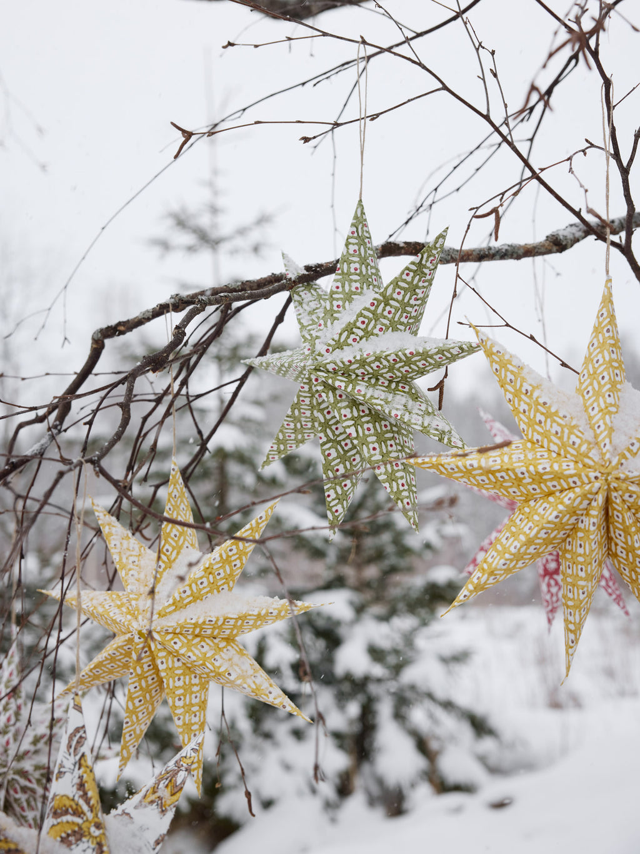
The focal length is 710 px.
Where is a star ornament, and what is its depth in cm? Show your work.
Pixel: (364, 373)
Endpoints: (335, 524), (361, 201)
Size in pixels = sqrt((361 - 335)^2 + (524 - 201)^2) = 324 px
Actual size: about 43.7 cm
Distance = focal length * actual size / size in pixels = 710 * 43.7 / 324 = 95.8 cm
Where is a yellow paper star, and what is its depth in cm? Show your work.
Pixel: (179, 624)
Endpoints: (174, 462), (197, 785)
Size in pixels = sqrt((197 - 174)^2 + (785 - 462)^2) = 324 px
Actual size: about 42.9 cm
Distance = focal length * actual size / size in pixels = 710 * 42.9 / 324 = 94.0 cm
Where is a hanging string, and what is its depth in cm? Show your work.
Pixel: (79, 556)
Endpoints: (77, 692), (84, 460)
Size in pixels = sqrt((84 - 77)^2 + (692 - 460)^2) = 232 px
Actual size: about 28.6 cm
Distance = focal length * actual size / size in pixels = 710 * 28.6 / 232 = 87.5 cm
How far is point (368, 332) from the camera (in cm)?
95.4
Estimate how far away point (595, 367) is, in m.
0.880
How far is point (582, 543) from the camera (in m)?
0.867
